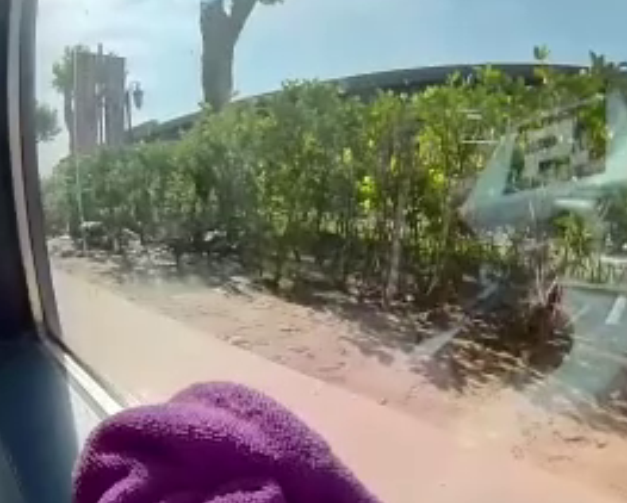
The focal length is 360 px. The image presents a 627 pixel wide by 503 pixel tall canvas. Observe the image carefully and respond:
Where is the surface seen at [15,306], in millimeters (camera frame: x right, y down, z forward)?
(-309, 40, 303)

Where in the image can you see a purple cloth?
[215,499]

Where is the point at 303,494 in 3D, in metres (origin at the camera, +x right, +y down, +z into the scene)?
(-0.001, 0.066, 0.084)

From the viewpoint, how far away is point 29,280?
0.312m

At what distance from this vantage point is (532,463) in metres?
0.415

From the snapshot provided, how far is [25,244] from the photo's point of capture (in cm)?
30.8

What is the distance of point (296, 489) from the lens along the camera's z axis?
0.277 feet

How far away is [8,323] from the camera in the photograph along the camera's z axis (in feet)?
0.969

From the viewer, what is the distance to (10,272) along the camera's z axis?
0.299 metres

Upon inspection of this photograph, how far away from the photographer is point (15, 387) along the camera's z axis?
0.809ft

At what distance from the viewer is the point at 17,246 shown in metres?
0.305
